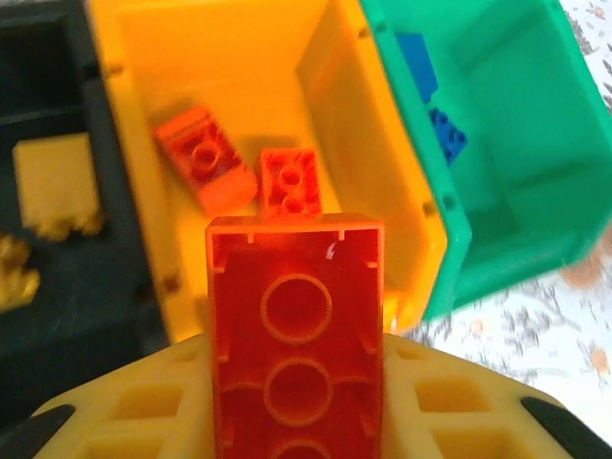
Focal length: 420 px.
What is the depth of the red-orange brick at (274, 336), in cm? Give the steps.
Physical size ≈ 3.0 cm
Edge pixels: (209, 337), (382, 336)
Apparent size = √((382 − 209)² + (337 − 336)²) = 173 px
Depth = focal length × physical size / apparent size = 420 × 3.0 / 173 = 7.3 cm
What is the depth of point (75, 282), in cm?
21.4
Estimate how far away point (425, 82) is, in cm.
25.1
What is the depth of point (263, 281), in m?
0.072
